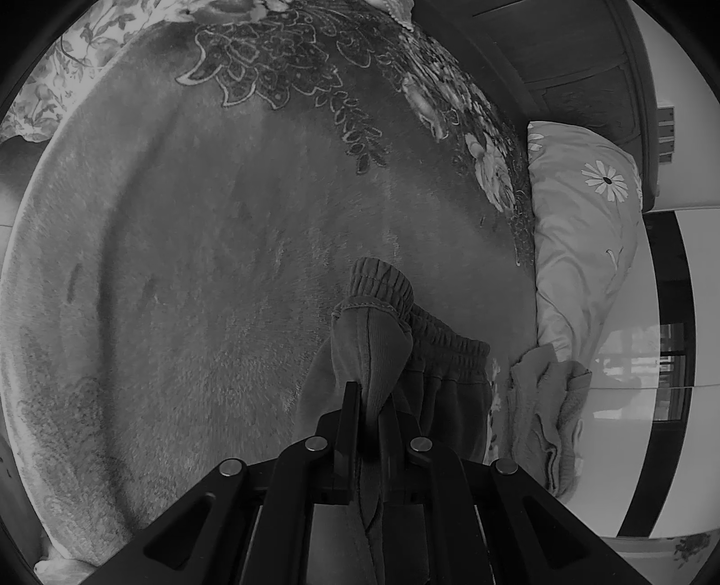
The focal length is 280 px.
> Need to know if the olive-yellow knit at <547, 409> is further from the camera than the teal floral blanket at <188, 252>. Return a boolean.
True
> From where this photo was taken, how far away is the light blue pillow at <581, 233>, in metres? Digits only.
0.500
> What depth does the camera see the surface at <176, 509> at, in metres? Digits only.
0.042
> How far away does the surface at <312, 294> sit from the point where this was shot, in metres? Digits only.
0.177
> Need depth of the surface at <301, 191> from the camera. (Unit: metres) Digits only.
0.174
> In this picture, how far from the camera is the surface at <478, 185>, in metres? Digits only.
0.377
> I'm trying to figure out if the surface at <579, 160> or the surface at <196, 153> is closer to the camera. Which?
surface at <196, 153>
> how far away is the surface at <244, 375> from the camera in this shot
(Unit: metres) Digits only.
0.144
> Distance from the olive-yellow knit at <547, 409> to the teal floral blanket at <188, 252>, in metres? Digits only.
0.546
